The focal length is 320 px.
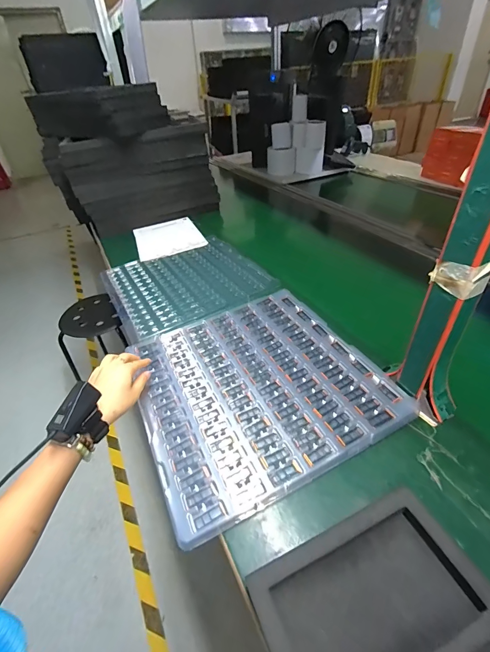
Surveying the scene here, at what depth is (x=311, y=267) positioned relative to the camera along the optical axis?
1833 mm

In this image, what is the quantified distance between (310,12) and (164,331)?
6.961ft

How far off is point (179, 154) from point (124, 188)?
22.1 cm

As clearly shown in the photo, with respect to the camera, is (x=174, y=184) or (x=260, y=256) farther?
(x=260, y=256)

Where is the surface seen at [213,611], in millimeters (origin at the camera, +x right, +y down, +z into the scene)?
(-91, 815, 903)

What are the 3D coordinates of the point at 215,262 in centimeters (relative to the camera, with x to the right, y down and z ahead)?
(-8.8, -19.0, 94.2)

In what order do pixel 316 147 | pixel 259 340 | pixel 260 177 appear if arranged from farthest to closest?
1. pixel 260 177
2. pixel 316 147
3. pixel 259 340

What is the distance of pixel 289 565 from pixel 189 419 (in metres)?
0.24

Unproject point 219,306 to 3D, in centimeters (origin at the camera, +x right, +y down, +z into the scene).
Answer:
(-6.2, -4.8, 77.5)

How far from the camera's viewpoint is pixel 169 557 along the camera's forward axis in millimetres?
1013

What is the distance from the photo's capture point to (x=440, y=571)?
0.34 m

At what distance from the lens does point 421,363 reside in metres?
0.47

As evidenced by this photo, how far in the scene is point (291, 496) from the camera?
41.5cm

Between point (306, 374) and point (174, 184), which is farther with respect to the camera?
point (174, 184)

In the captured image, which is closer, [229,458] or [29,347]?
[229,458]

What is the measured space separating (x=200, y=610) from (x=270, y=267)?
1604mm

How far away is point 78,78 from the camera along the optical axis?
1596 mm

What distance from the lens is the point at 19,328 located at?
2.07m

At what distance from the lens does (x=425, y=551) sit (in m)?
0.35

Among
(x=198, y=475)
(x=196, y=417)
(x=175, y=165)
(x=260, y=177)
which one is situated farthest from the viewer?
(x=260, y=177)

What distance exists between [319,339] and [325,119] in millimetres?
1351

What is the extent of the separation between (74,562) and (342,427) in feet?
3.66

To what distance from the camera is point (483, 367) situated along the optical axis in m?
1.69
